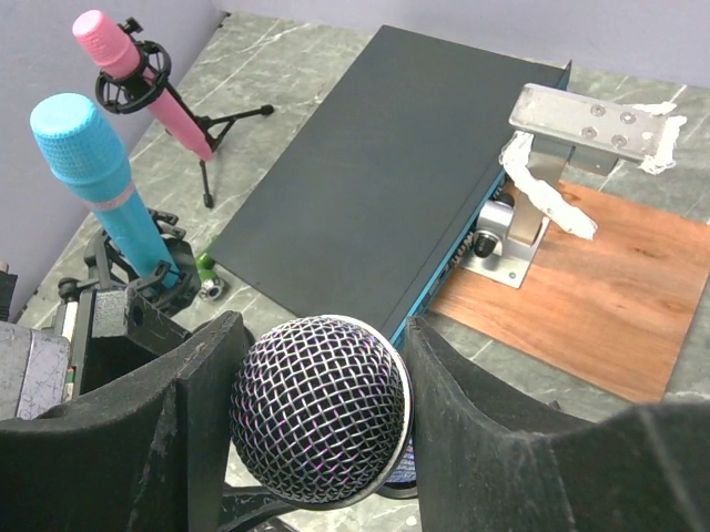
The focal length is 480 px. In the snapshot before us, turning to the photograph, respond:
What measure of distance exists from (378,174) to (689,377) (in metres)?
0.41

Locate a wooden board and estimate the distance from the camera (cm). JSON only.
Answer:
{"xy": [607, 289], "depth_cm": 54.1}

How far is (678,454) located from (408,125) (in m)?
0.64

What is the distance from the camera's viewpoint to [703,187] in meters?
0.57

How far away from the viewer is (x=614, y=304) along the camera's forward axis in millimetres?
534

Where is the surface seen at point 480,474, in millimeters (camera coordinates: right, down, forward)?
(18, 29, 68)

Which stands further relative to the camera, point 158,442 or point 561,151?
point 561,151

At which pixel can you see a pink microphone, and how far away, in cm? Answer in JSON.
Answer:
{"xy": [132, 62], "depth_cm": 51.3}

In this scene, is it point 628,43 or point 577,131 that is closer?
point 577,131

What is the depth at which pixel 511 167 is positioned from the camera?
0.41 meters

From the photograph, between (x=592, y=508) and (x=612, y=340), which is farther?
(x=612, y=340)

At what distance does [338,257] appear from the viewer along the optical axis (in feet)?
1.93

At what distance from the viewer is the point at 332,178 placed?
639 mm

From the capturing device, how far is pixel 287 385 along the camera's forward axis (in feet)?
0.37

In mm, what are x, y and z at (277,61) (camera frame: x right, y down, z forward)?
(-136, -360, 839)

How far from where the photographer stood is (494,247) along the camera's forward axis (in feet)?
1.81

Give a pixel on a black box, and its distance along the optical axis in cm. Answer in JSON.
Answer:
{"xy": [387, 177], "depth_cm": 61.7}

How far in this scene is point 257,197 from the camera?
26.01 inches

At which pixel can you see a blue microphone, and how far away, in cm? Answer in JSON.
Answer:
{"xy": [92, 167], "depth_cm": 28.6}

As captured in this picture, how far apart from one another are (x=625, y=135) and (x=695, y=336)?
29.9 cm

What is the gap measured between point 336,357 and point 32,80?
0.81 meters
